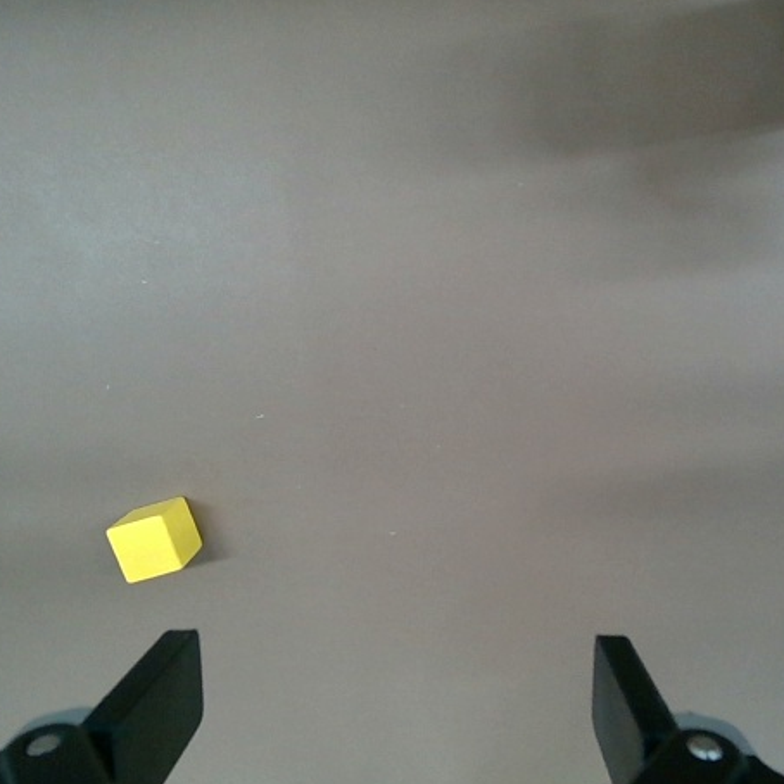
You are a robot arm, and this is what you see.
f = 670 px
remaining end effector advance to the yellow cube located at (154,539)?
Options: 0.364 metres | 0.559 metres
0.364 metres
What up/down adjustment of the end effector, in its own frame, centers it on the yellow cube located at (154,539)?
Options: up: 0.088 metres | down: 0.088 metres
down: 0.088 metres
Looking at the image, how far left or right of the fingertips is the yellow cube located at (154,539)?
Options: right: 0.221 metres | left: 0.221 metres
left: 0.221 metres
